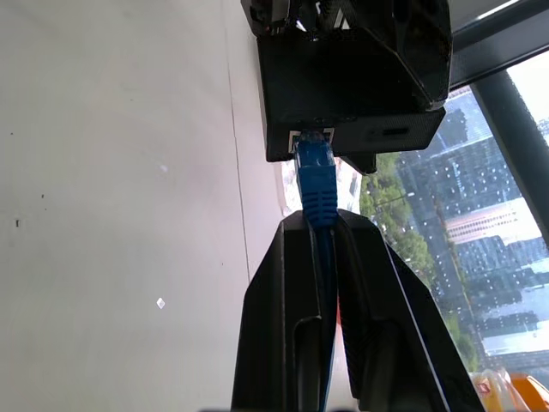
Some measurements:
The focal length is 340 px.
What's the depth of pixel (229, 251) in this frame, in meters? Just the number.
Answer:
0.303
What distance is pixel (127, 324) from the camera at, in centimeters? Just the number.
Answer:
18.4
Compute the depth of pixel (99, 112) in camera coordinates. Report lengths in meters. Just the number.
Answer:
0.221
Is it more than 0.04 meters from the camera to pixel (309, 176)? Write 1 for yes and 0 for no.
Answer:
1
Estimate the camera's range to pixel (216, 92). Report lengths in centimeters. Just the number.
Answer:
38.8
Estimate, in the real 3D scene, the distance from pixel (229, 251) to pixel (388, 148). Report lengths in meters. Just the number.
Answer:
0.212
